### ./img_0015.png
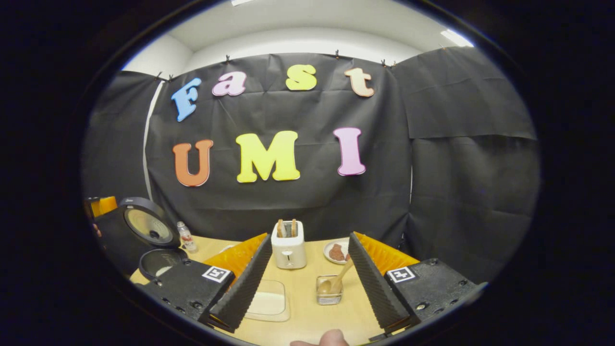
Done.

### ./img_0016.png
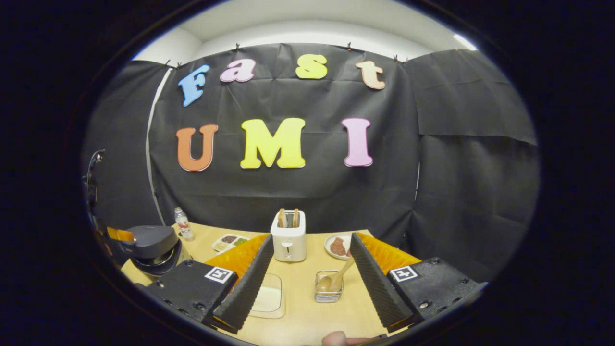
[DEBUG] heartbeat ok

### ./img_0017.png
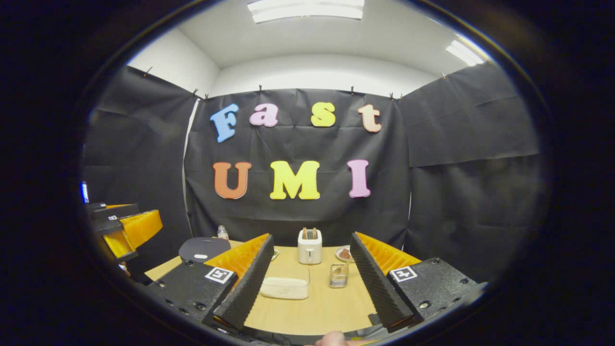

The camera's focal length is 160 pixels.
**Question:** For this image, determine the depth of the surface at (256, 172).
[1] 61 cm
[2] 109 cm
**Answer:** [2] 109 cm

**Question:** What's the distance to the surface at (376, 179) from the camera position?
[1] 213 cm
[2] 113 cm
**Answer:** [2] 113 cm

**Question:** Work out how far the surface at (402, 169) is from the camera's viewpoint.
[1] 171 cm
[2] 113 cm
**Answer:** [2] 113 cm

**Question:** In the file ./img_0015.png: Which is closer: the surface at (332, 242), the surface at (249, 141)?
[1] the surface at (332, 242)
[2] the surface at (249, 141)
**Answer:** [1] the surface at (332, 242)

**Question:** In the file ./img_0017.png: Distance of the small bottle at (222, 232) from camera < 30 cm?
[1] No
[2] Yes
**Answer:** [1] No

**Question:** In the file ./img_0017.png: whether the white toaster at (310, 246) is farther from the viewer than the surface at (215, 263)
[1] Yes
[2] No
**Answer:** [1] Yes

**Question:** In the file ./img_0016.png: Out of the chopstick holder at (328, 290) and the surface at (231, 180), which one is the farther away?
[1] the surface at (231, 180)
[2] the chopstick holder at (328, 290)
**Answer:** [1] the surface at (231, 180)

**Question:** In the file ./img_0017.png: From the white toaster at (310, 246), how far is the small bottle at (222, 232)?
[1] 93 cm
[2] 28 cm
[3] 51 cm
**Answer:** [3] 51 cm

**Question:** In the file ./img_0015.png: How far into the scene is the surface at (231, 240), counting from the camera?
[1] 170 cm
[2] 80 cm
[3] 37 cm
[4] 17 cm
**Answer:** [2] 80 cm

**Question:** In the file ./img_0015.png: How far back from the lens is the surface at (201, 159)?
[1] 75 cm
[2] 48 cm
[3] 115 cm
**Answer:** [1] 75 cm

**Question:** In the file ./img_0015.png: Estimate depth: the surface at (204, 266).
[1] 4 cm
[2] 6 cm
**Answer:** [2] 6 cm

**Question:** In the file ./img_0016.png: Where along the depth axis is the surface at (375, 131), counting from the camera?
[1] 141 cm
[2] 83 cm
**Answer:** [2] 83 cm

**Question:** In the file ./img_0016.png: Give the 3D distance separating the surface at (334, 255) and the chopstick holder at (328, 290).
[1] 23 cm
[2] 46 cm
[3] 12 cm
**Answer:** [1] 23 cm

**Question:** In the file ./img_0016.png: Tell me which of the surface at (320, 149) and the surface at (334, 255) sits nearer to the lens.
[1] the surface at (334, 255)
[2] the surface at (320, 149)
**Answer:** [1] the surface at (334, 255)

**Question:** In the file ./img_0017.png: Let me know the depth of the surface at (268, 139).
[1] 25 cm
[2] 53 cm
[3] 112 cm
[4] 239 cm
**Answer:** [3] 112 cm

